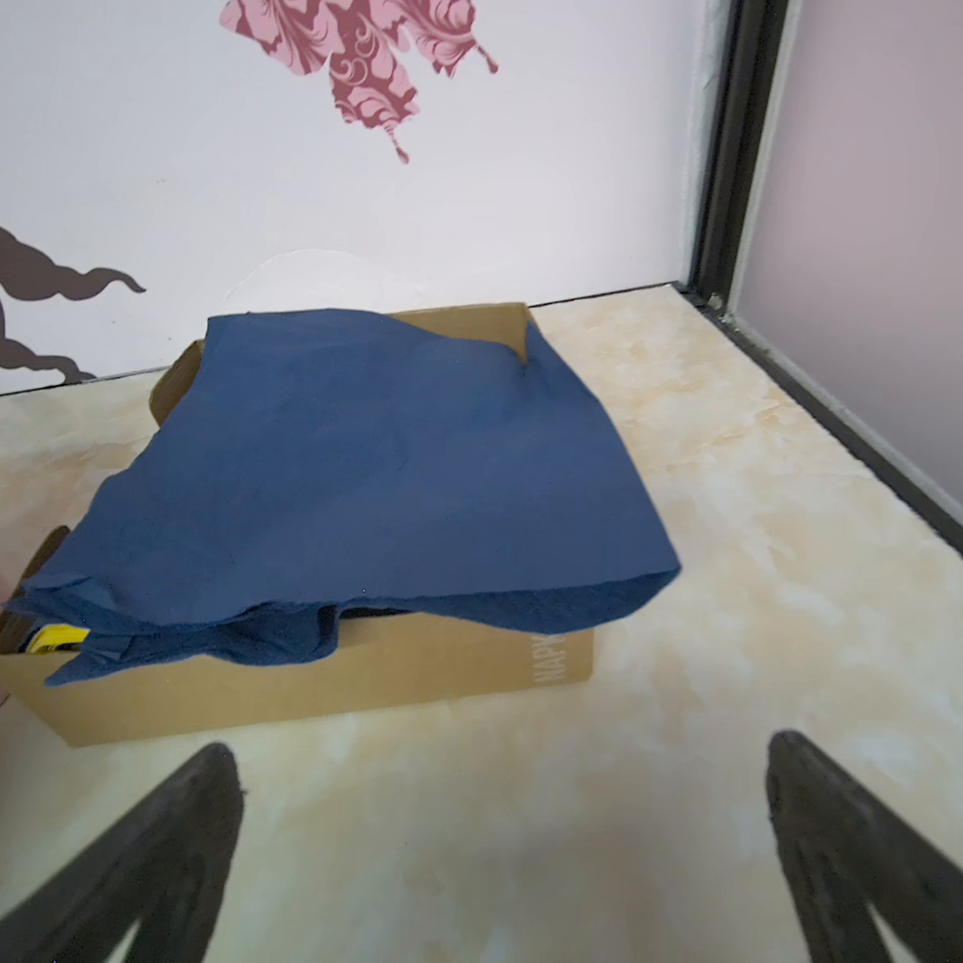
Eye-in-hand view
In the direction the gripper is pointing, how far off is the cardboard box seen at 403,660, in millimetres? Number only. 79
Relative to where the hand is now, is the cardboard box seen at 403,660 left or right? left
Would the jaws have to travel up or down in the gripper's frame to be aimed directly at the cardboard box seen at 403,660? down
